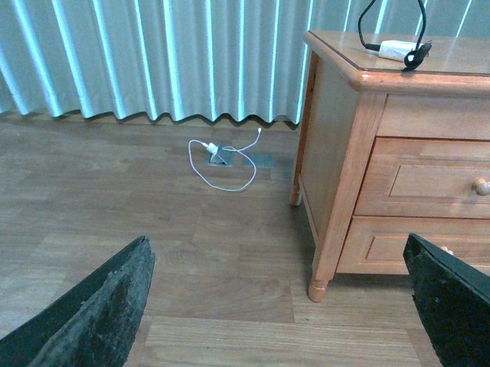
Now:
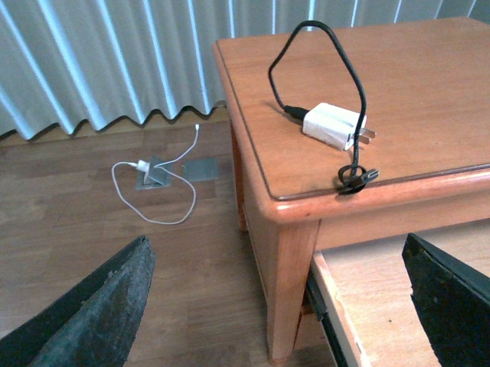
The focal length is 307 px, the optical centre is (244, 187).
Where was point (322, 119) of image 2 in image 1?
[394, 43]
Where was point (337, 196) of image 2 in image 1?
[401, 74]
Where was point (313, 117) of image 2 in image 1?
[387, 43]
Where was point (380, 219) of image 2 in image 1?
[427, 114]
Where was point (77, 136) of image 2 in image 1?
[158, 123]
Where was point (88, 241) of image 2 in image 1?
[161, 192]
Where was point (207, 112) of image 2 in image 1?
[269, 120]
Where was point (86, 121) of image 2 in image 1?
[167, 114]
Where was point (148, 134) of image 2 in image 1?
[217, 130]
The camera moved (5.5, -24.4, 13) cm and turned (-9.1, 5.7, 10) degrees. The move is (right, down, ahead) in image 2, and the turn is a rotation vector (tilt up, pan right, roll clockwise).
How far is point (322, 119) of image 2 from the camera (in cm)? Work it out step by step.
Same point in image 1: (394, 43)
Lens distortion: small
Without the rotation = (394, 43) rotated by (9.1, -5.7, -10) degrees = (338, -38)
Shift in y = -38 - 119 = -157 px
Pixels from centre = -38 - 187 = -225 px
Depth = (focal length · move down - pixels from centre · move ahead) / shift = (307 · (-24.4) - (-225) · 13) / (-157) = (-7490.8 - (-2925)) / (-157) = -4565.8 / (-157) = 29.1 cm
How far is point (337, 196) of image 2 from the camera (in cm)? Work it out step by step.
Same point in image 1: (401, 74)
Lens distortion: small
Without the rotation = (401, 74) rotated by (9.1, -5.7, -10) degrees = (348, -3)
Shift in y = -3 - 196 = -199 px
Pixels from centre = -3 - 187 = -190 px
Depth = (focal length · move down - pixels from centre · move ahead) / shift = (307 · (-24.4) - (-190) · 13) / (-199) = (-7490.8 - (-2470)) / (-199) = -5020.8 / (-199) = 25.2 cm
